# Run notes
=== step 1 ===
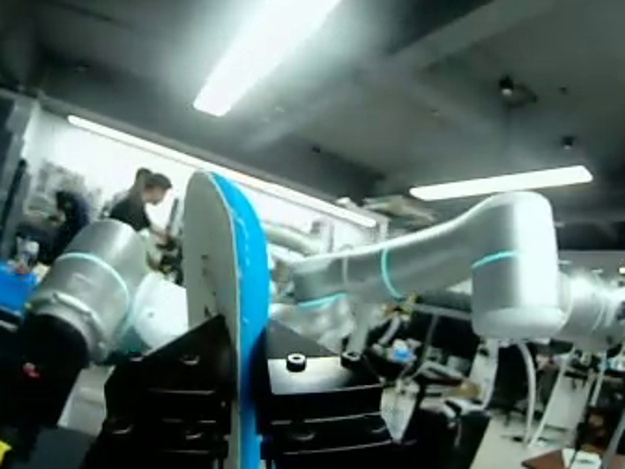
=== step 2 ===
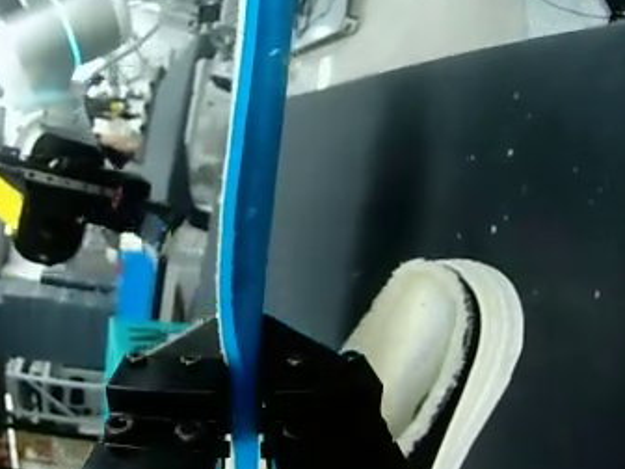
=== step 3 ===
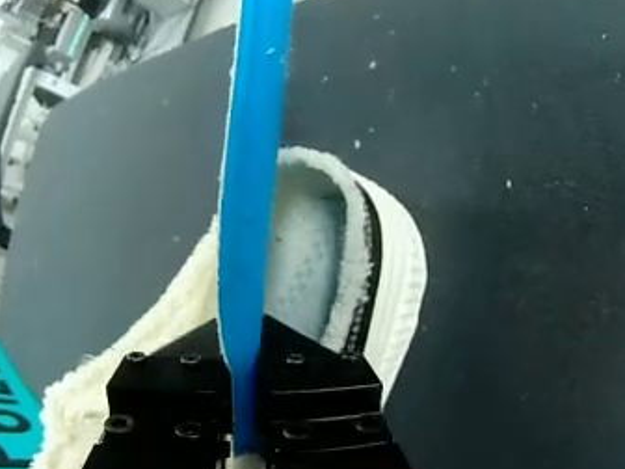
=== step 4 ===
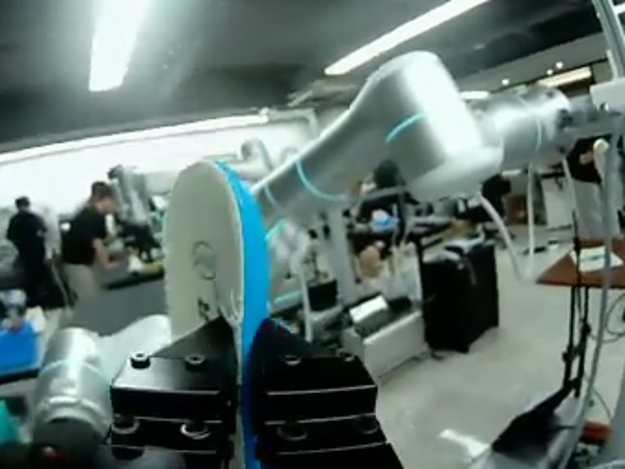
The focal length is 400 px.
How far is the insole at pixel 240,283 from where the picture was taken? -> 0.11m
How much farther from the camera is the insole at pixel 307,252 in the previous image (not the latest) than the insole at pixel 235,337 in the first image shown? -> 0.05m
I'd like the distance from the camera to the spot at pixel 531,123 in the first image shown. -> 3.04m
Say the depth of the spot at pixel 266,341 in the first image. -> 0.10m
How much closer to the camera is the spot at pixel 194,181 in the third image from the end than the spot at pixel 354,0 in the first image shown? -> 0.93m
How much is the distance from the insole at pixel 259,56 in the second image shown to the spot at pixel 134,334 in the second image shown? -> 0.60m
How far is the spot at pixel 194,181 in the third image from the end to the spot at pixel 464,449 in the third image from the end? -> 1.19m
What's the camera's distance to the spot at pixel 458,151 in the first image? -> 3.86m
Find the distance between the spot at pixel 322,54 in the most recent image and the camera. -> 5.24m
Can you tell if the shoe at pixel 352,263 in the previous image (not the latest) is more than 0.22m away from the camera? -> No
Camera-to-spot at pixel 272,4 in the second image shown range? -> 0.06m
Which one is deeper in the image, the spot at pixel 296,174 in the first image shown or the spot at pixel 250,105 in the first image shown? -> The spot at pixel 296,174 in the first image shown
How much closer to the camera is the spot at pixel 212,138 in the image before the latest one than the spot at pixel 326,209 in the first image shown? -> 4.62m
